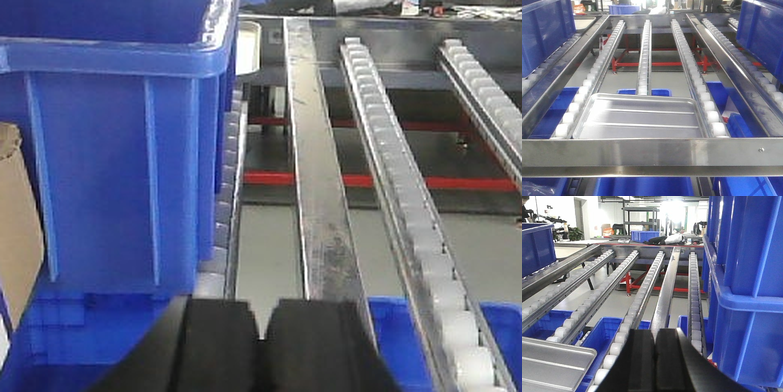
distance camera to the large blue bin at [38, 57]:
37.8 centimeters
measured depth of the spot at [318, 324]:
10.8 centimeters
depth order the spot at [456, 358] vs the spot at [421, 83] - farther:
the spot at [421, 83]
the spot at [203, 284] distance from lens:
51.1 centimeters
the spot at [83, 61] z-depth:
37.7 centimeters
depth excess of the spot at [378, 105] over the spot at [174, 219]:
47.3 centimeters
